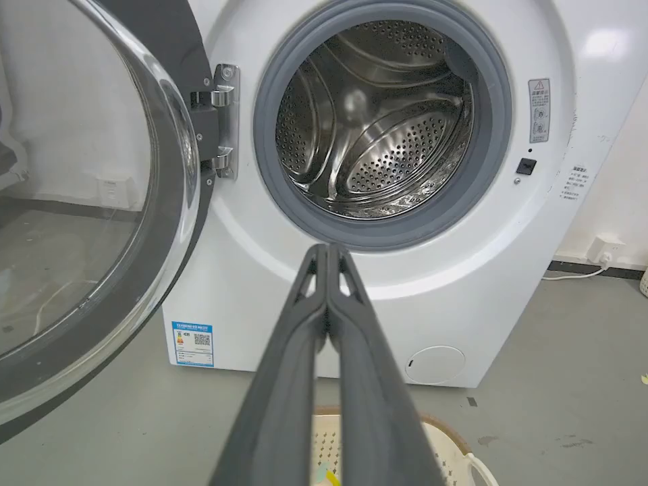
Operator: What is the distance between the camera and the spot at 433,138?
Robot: 750 mm
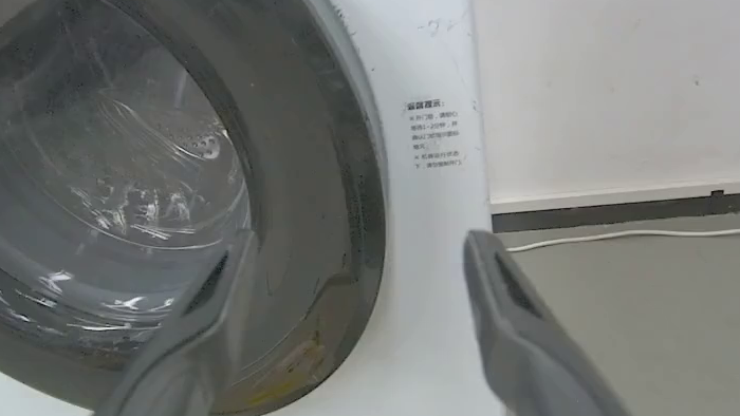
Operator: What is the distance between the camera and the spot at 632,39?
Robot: 780 mm
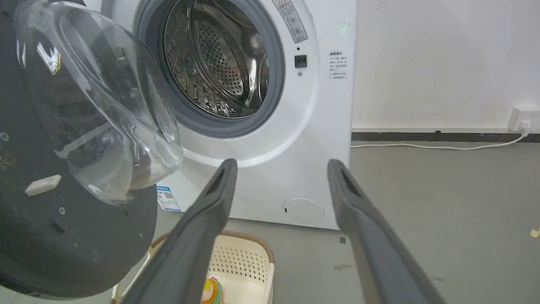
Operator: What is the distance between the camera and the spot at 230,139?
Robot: 562 mm
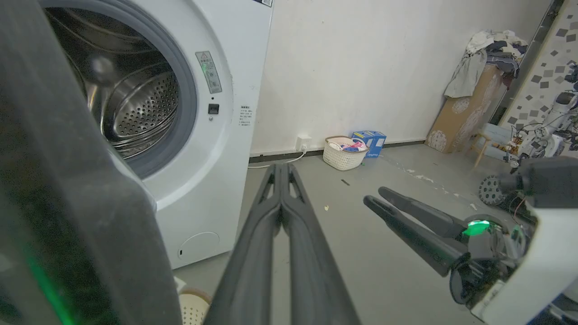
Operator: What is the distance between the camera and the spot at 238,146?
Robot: 518 mm
